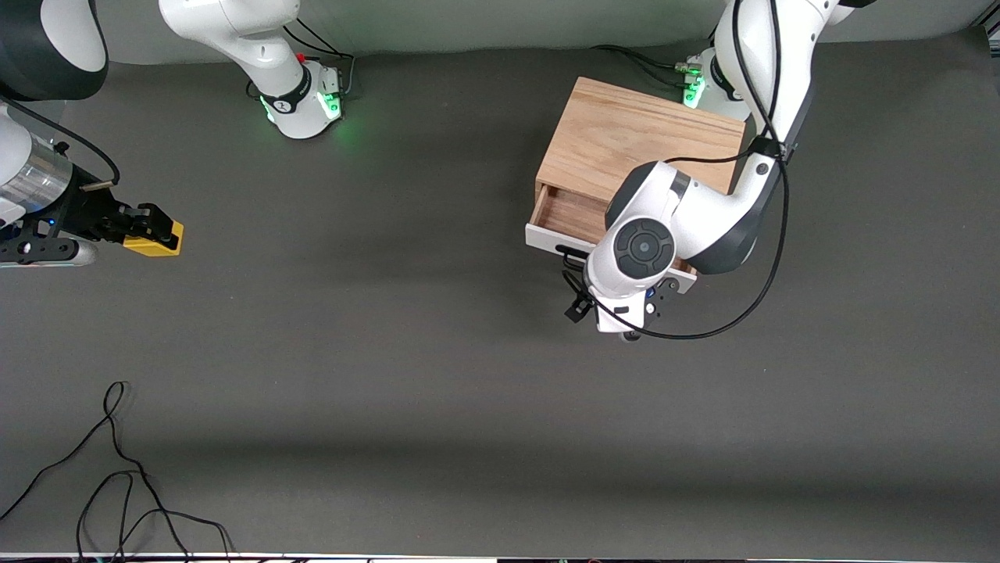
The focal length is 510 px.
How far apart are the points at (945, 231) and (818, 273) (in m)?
0.306
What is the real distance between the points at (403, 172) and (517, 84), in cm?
37.1
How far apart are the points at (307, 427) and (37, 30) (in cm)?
76.3
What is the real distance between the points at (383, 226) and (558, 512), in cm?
71.1
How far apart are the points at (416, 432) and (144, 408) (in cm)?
56.7
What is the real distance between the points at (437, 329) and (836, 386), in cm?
80.7
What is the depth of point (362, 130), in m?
1.268
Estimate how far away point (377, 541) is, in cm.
94.6
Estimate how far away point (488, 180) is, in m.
1.202
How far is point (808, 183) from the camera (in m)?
1.165
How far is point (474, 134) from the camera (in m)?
1.240
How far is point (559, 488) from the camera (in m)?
0.967
